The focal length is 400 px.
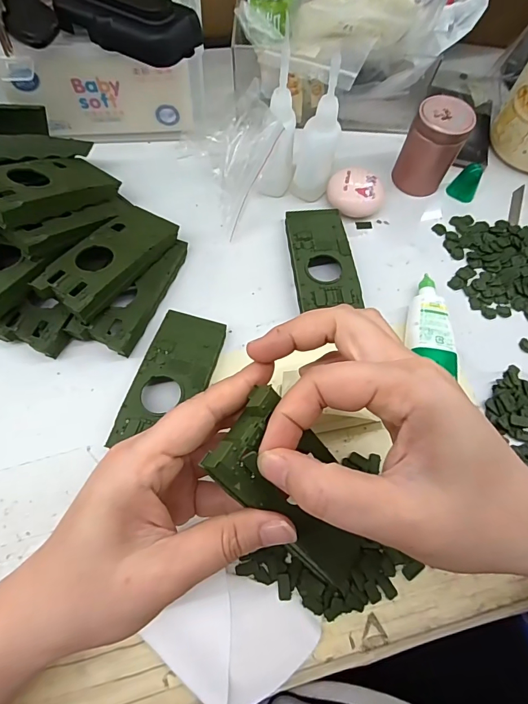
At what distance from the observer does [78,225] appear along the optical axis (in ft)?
0.948

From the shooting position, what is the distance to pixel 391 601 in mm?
233

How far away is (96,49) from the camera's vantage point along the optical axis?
300mm

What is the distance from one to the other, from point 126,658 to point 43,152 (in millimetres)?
346

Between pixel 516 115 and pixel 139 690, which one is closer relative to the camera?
pixel 139 690

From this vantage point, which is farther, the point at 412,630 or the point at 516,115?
the point at 516,115

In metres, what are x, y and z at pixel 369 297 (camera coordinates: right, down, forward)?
(0.085, -0.044, 0.320)

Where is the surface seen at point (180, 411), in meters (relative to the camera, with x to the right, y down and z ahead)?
(-0.036, 0.026, 0.173)

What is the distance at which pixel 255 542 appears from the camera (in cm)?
16.6

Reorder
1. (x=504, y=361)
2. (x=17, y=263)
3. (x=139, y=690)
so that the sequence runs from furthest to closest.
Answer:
1. (x=504, y=361)
2. (x=17, y=263)
3. (x=139, y=690)

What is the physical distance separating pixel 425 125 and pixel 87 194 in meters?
0.266

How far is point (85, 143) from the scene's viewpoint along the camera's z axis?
0.327 m

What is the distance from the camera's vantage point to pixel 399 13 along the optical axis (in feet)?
0.989

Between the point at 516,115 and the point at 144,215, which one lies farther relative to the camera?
the point at 516,115

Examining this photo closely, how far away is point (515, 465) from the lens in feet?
0.479

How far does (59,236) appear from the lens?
0.277 m

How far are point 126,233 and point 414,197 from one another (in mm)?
252

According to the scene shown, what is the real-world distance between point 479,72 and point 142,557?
557 mm

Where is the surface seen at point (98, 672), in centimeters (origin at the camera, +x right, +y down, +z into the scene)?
(-8.8, 17.0, 21.1)

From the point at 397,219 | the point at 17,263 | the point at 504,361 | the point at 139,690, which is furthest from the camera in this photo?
the point at 397,219

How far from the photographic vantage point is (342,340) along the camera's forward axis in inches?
7.16

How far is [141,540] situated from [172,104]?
35.1cm

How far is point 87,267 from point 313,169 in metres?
0.195
